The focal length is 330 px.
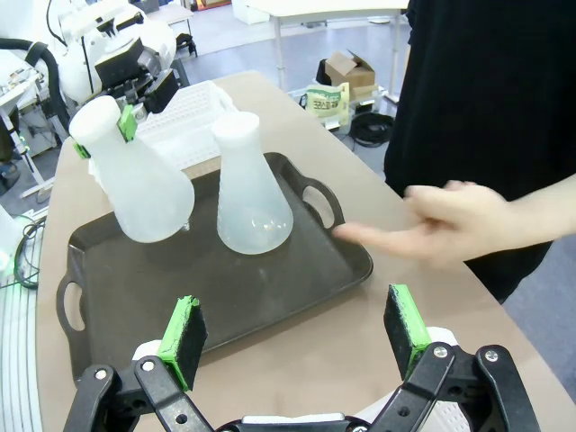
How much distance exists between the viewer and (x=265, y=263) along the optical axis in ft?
1.374

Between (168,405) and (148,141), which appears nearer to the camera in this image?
(168,405)

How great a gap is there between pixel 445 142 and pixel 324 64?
2154 mm

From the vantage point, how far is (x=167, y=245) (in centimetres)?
45.0

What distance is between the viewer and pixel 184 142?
1.733 ft

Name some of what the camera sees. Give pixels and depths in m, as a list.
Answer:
- standing flask [249, 198]: 0.372 m
- held flask [139, 189]: 0.325 m

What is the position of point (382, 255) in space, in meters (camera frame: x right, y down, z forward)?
(0.122, 0.040, 0.418)

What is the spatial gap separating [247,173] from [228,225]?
8.0 cm

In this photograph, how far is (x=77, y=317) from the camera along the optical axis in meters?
0.376

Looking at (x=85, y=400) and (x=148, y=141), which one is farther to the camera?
(x=148, y=141)

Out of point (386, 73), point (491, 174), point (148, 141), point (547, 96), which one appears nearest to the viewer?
point (547, 96)

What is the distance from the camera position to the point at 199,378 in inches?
12.74

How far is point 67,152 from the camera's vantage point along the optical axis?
0.688 metres

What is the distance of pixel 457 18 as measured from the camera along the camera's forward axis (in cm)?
30.4

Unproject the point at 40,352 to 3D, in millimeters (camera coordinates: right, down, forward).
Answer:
(-351, 180, 341)

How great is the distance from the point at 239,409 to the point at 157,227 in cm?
22.2

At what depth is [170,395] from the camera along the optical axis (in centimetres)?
7.5

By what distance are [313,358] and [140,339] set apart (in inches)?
8.18
